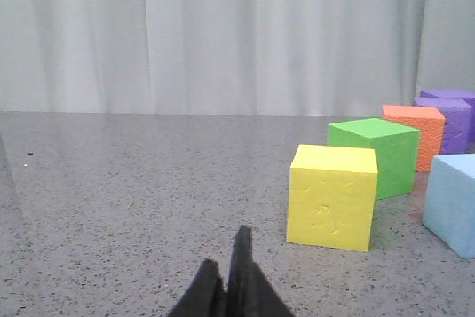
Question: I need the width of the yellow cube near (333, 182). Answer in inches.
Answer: 2.3 in

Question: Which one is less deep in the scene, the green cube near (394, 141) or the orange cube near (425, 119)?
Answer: the green cube

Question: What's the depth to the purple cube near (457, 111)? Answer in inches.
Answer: 20.0 in

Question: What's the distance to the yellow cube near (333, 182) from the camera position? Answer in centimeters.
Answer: 30.6 cm

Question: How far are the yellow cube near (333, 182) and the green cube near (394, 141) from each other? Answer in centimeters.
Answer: 12.2 cm

